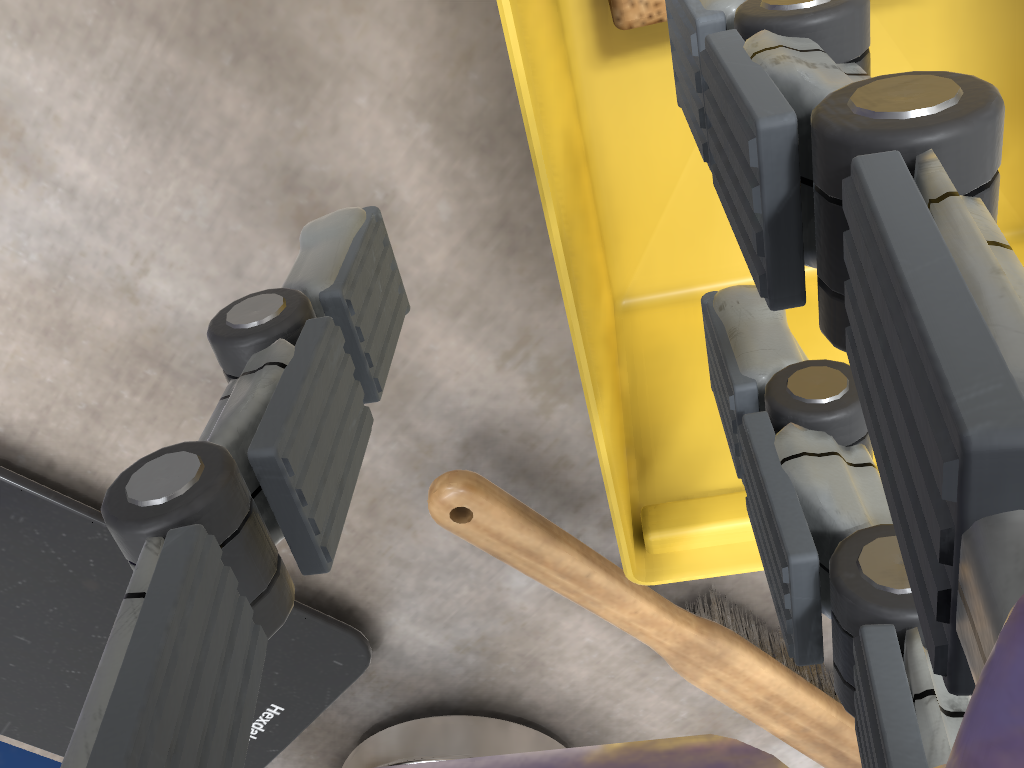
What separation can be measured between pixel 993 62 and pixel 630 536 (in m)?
0.177

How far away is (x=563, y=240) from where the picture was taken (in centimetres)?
18.3

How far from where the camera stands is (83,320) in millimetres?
345

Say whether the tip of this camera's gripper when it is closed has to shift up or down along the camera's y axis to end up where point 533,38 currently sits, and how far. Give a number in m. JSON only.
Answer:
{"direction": "up", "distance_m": 0.050}

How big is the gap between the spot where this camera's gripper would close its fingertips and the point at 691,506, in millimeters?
117

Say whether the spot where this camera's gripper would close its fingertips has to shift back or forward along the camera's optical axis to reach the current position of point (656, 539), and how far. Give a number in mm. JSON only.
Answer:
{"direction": "forward", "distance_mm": 95}

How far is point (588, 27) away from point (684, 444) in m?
0.122

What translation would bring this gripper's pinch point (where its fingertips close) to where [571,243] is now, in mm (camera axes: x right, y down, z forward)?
(8, -14, 49)

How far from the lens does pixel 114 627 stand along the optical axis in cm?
8.9

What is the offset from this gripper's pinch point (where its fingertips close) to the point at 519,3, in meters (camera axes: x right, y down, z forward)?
(-0.003, -0.050, 0.017)

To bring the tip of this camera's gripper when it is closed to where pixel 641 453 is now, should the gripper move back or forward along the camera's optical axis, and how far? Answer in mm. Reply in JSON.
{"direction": "forward", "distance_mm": 128}

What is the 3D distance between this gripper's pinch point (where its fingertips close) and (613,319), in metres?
0.173

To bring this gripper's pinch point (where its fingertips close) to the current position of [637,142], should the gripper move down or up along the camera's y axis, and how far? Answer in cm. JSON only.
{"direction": "up", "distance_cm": 6.0}

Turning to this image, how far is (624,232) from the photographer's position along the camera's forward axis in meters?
0.316

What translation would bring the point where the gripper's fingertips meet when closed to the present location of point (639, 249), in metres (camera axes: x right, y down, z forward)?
(0.038, -0.030, 0.174)

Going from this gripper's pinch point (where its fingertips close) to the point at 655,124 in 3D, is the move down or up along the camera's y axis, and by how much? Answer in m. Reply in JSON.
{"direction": "up", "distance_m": 0.065}

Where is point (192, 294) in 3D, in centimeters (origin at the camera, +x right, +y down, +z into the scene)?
(-11.2, -3.1, 33.8)

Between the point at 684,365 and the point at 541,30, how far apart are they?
0.129 meters

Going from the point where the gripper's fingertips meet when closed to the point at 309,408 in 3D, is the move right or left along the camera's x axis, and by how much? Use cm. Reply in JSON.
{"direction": "left", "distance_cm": 2.9}

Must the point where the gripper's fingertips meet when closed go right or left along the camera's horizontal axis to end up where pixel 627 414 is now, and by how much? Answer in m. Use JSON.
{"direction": "right", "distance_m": 0.030}
